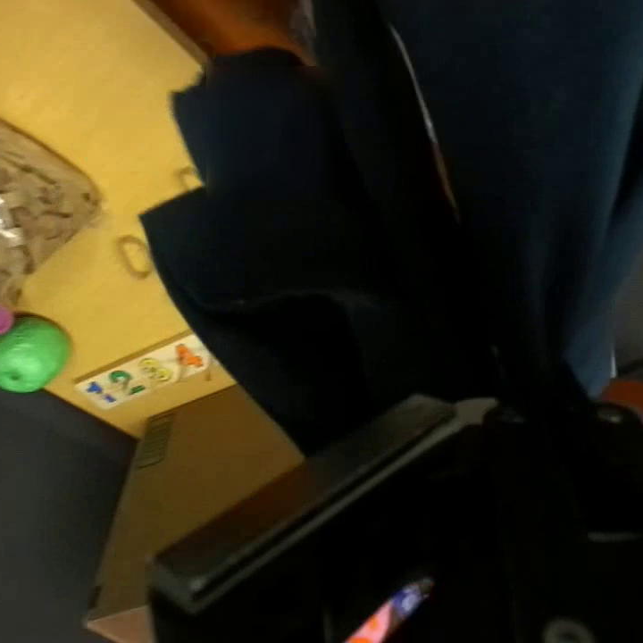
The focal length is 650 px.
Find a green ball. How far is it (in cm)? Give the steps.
Position in the image: (29, 351)
Opposite edges: (8, 331), (47, 382)
Apparent size = sqrt((47 - 8)^2 + (382 - 331)^2) = 64 px
Actual size ≈ 6.6 cm
Distance from the camera = focal length * actual size / apparent size = 650 * 6.6 / 64 = 67.0 cm
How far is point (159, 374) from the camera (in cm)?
79.6
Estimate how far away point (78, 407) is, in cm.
83.3
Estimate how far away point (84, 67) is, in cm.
55.9
